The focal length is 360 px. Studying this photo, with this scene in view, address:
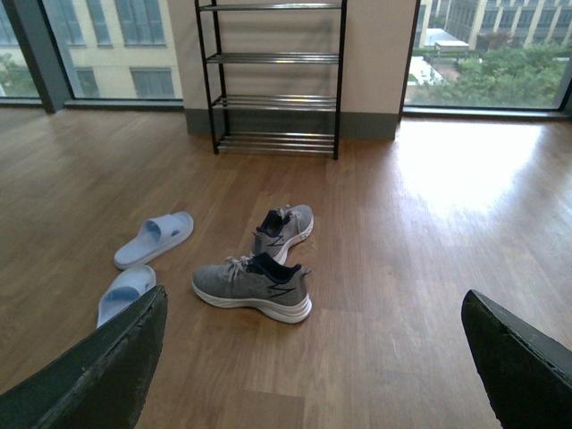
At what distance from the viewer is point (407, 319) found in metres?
0.727

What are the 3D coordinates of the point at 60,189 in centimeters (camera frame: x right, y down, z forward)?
(-76.0, -10.0, 118.8)

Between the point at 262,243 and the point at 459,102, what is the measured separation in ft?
5.186

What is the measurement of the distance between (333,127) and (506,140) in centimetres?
78.6

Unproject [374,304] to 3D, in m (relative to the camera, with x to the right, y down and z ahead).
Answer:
(0.188, 0.183, 0.761)

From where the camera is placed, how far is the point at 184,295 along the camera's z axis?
31.07 inches

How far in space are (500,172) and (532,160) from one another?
222 mm

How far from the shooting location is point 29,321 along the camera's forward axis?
734 millimetres

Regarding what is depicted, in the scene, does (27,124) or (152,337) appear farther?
(27,124)

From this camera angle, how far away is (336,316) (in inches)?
28.93

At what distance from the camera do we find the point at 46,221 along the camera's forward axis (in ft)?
3.372

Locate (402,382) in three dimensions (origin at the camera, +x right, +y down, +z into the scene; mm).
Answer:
(202, 284, 615)

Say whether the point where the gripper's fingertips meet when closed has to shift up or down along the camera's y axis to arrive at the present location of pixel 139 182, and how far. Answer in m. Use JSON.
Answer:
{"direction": "up", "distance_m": 0.148}

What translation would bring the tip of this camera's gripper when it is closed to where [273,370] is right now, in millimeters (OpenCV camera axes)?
(-30, 251, 538)

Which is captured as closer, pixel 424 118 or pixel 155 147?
pixel 155 147

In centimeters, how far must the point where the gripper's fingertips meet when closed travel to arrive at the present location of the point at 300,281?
61.0

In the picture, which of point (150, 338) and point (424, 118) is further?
point (424, 118)

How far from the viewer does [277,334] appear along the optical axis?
0.702 meters

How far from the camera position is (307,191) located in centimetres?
118.4

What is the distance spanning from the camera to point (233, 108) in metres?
1.479

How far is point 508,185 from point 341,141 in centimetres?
66.4

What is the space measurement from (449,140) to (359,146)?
1.372 ft

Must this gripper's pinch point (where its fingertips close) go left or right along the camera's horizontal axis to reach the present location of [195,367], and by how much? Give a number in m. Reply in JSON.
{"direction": "left", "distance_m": 0.173}

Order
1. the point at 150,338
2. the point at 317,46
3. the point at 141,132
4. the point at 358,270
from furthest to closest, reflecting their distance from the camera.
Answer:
1. the point at 141,132
2. the point at 317,46
3. the point at 358,270
4. the point at 150,338

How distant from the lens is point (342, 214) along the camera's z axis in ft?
3.494

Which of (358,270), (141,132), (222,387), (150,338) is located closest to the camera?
(150,338)

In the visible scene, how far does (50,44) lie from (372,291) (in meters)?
2.080
